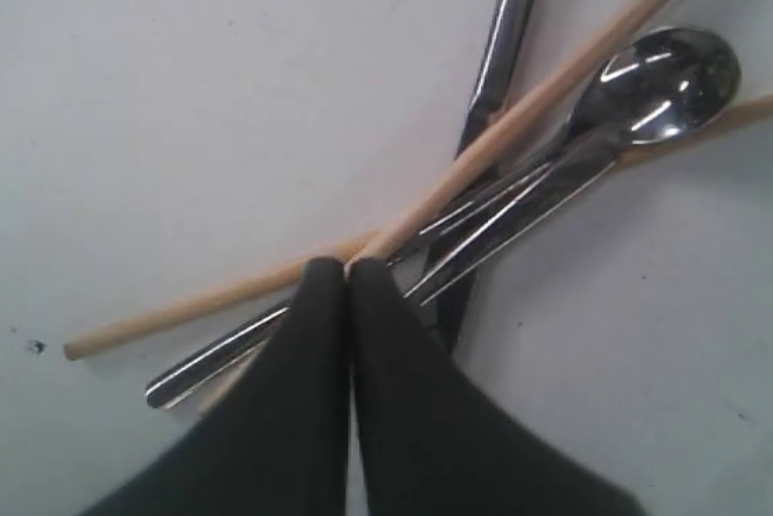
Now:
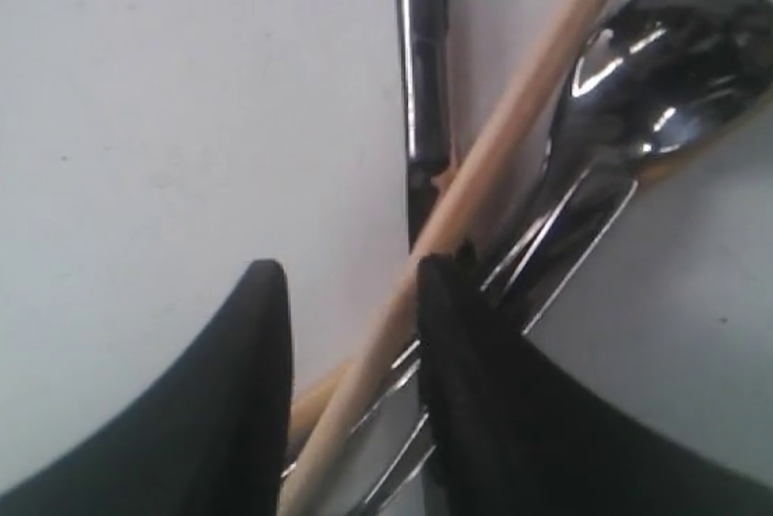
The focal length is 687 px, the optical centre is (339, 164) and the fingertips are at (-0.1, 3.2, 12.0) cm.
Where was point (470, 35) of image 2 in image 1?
[543, 23]
